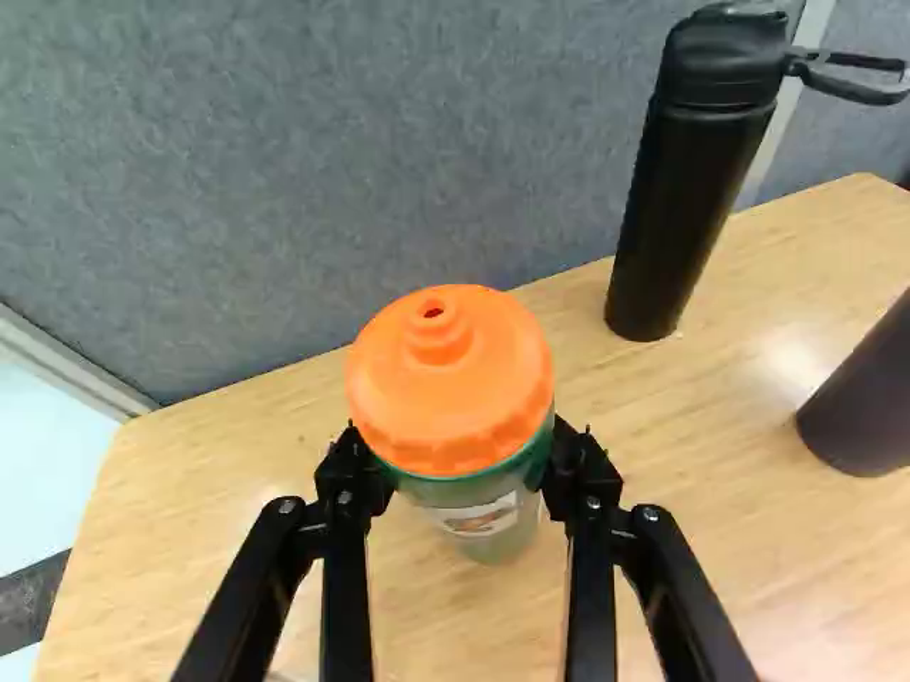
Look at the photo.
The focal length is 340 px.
Looking at the orange cap, how wide is it?
About 6.2 cm across.
distance the tall black bottle at (728,56) and the orange cap at (450,368)
Around 23.2 cm.
I need to know which of the orange cap and the tall black bottle is farther from the camera.
It would be the tall black bottle.
